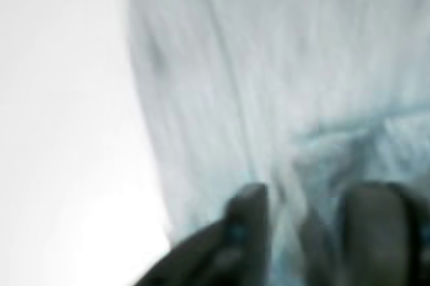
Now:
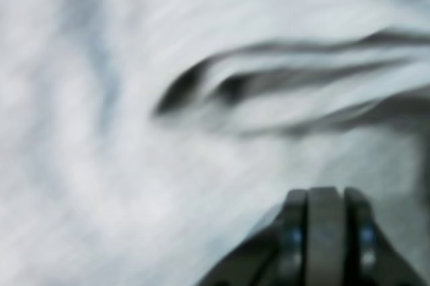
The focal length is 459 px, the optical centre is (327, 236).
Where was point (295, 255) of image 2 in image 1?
on the gripper
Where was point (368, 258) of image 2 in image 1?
on the gripper
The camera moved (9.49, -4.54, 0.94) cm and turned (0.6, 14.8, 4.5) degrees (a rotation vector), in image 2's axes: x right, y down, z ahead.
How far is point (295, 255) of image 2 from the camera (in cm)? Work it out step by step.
Match in image 1: it moves with the camera, so can't triangulate
Estimated depth ~ 9.7 cm
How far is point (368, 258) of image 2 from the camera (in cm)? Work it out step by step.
Match in image 1: it moves with the camera, so can't triangulate
Estimated depth ~ 9.5 cm
